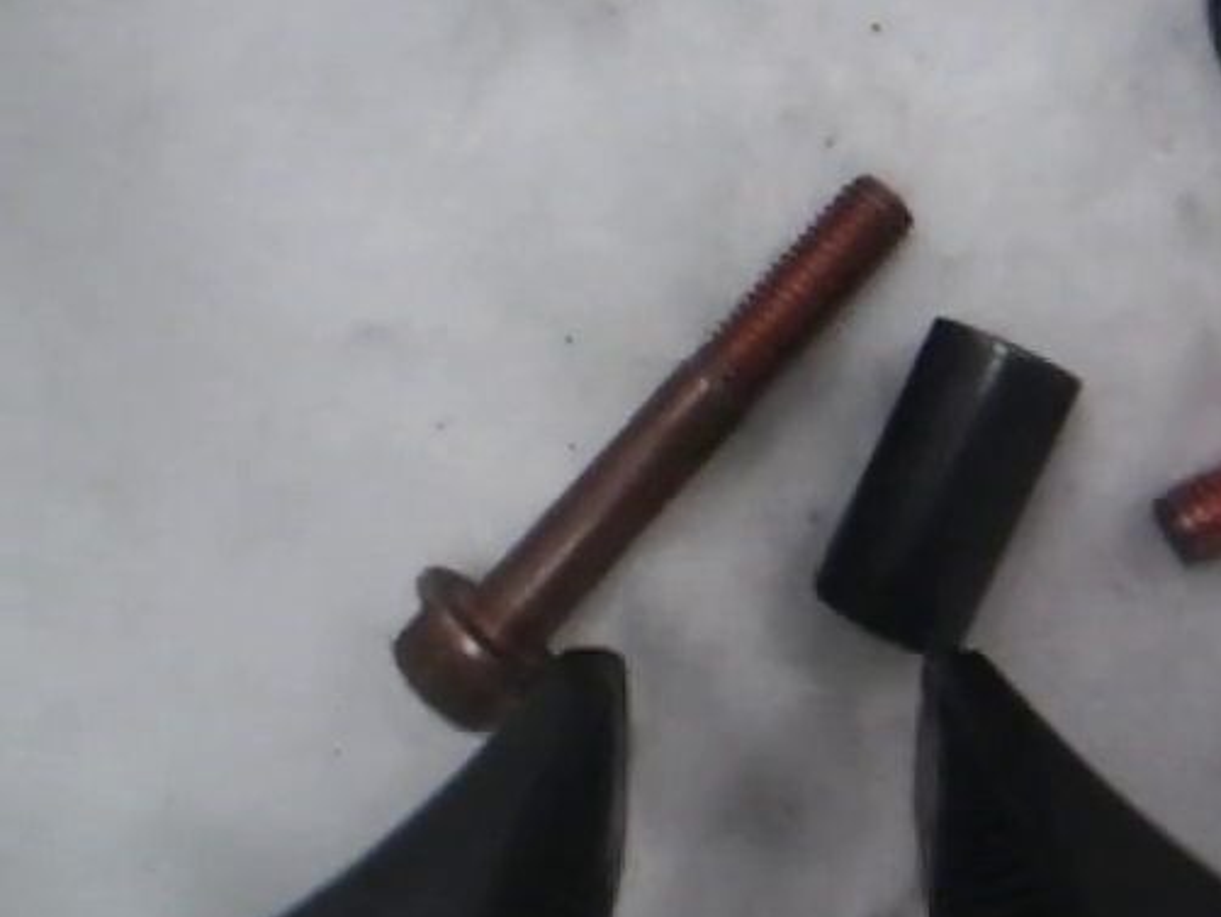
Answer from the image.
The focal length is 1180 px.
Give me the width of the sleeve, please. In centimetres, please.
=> 1.7 cm
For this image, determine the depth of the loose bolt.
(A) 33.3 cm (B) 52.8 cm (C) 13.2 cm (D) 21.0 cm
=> C
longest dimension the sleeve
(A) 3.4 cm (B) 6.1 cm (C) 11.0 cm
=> A
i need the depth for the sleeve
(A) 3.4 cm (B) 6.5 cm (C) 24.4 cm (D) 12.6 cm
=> D
